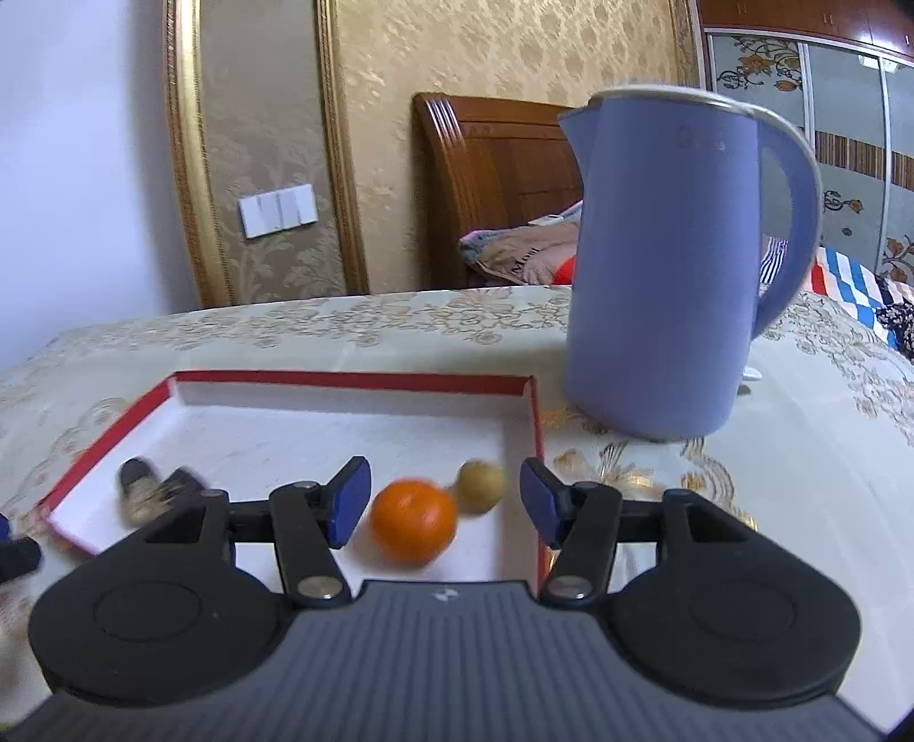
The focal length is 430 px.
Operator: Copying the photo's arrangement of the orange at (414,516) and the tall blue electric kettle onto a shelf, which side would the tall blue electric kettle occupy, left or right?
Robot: right
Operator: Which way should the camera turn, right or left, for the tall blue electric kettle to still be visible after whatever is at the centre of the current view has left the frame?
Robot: right
